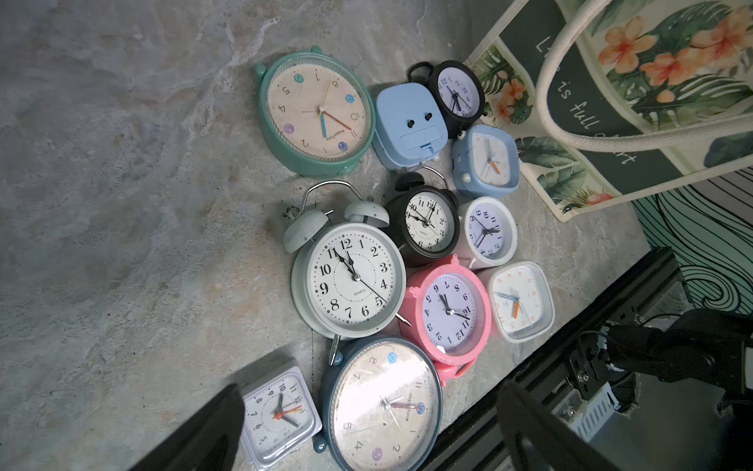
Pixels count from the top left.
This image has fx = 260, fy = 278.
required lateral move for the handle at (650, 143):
right
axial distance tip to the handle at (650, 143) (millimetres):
228
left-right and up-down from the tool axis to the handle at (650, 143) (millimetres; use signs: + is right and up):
(294, 49)
